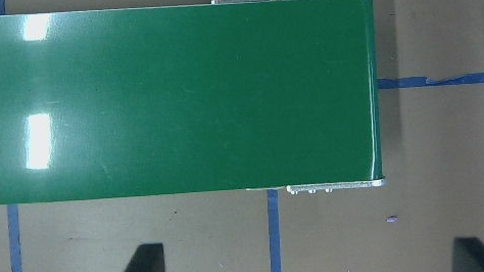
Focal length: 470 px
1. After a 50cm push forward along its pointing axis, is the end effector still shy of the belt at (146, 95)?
no
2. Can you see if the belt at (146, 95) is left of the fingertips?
yes
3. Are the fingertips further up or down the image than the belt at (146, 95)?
down
